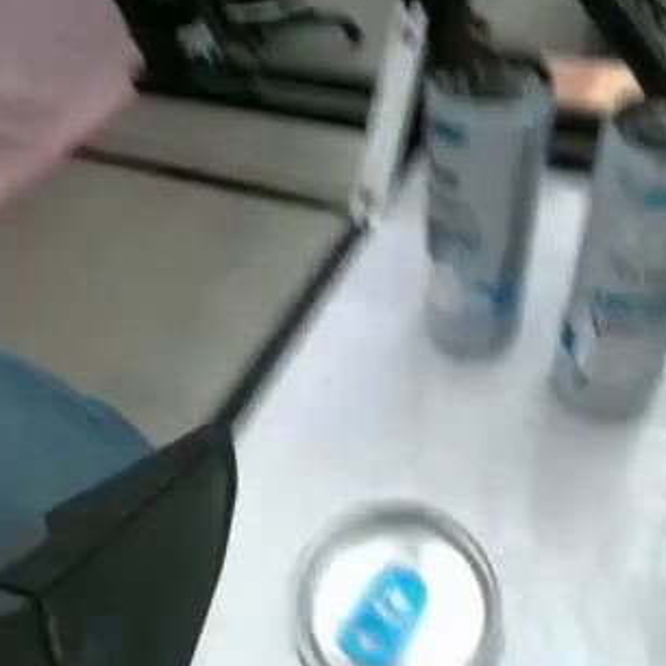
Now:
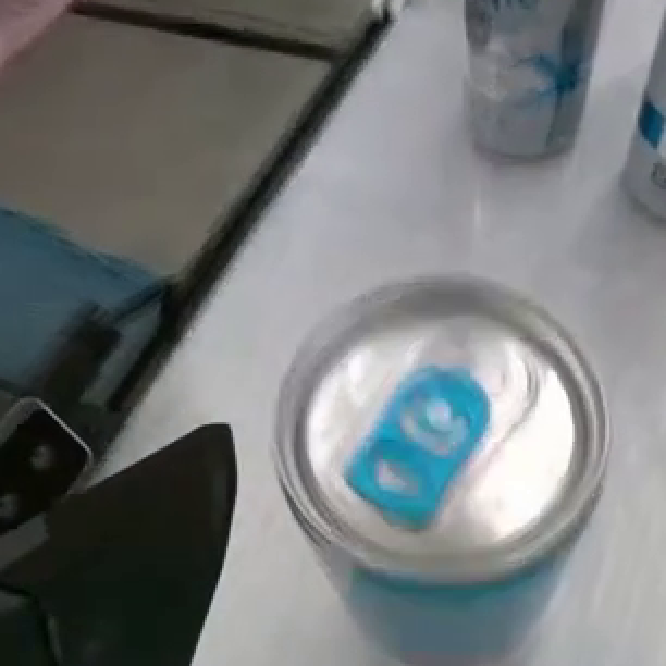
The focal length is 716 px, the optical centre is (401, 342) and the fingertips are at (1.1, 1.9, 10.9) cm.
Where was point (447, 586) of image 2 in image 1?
out of view
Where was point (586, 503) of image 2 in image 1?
[492, 660]
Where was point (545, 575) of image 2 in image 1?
out of view
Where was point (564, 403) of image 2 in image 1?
[477, 590]
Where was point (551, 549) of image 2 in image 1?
out of view
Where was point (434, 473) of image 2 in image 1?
[394, 638]
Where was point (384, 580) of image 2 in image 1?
out of view
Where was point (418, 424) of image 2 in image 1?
[384, 606]
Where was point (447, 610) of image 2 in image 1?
out of view
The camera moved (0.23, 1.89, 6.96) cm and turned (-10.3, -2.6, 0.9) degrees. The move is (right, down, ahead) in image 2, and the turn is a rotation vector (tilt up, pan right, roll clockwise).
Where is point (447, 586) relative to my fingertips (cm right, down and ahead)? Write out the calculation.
Match in image 1: out of view, so can't triangulate
Depth by eye ≈ 9.6 cm
Right of the camera = (x − centre x) × depth / focal length = (447 − 401) × 9.6 / 716 = 0.6 cm
Down from the camera = (y − centre y) × depth / focal length = (586 − 342) × 9.6 / 716 = 3.3 cm
Offset = (right, down, depth) − fingertips = (0.6, 3.3, 9.6) − (1.1, 1.9, 10.9) = (-0.5, 1.4, -1.3) cm
If I closed now, would that point be between the fingertips? yes
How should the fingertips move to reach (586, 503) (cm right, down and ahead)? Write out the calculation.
Match in image 1: (492, 660)
Lens distortion: small
With the camera's turn undone = (492, 660) rotated by (10.3, 2.6, -0.9) degrees = (523, 516)
Shift in x = 523 − 586 = -63 px
Pixels from centre = 523 − 401 = 122 px
Depth = (focal length × move right − pixels from centre × move ahead) / shift = (716 × 0.23 − 122 × 6.96) / (-63) = (164.68 − 849.12) / (-63) = -684.44 / (-63) = 10.9 cm
Right of the camera = (x − centre x) × depth / focal length = (586 − 401) × 10.9 / 716 = 2.8 cm
Down from the camera = (y − centre y) × depth / focal length = (503 − 342) × 10.9 / 716 = 2.5 cm
Offset = (right, down, depth) − fingertips = (2.8, 2.5, 10.9) − (1.1, 1.9, 10.9) = (1.7, 0.6, 0.0) cm
If I closed now, would that point be between the fingertips? yes
